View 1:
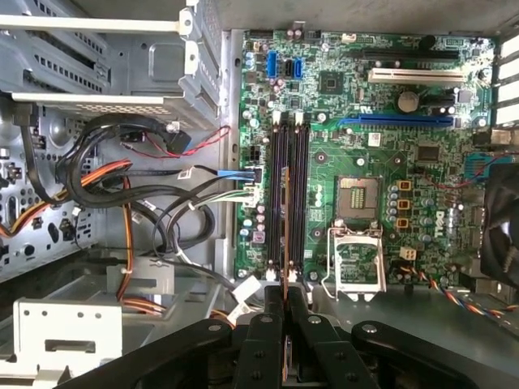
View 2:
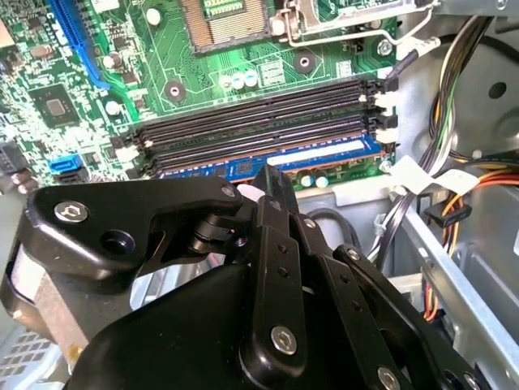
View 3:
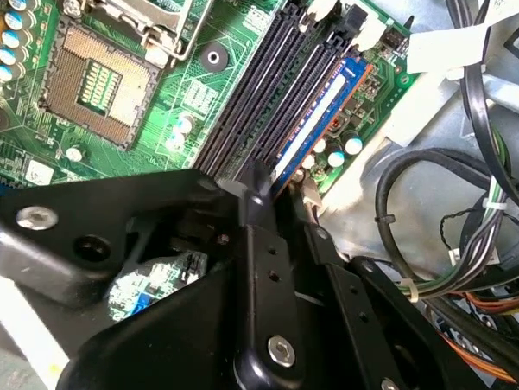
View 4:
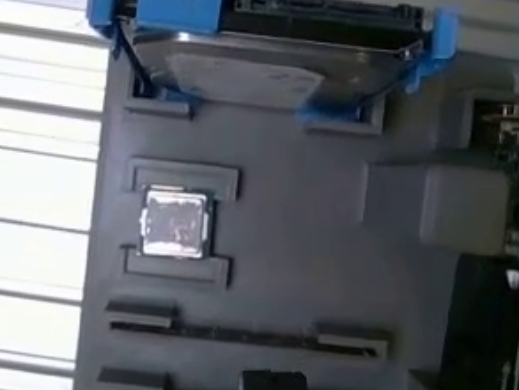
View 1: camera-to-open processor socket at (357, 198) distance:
31.4 cm
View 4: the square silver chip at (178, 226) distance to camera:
35.7 cm
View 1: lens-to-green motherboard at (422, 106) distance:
30.6 cm
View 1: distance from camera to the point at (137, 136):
28.5 cm
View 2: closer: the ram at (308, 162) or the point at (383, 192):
the ram at (308, 162)
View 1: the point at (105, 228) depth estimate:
33.0 cm
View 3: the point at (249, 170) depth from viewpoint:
15.7 cm
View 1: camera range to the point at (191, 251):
33.3 cm
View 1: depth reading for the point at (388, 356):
9.5 cm
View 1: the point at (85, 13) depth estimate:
27.6 cm
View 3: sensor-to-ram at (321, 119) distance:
13.0 cm
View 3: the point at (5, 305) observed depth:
6.5 cm
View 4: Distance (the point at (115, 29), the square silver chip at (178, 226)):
14.5 cm
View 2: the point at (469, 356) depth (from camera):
15.6 cm
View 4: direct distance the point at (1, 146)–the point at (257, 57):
19.2 cm
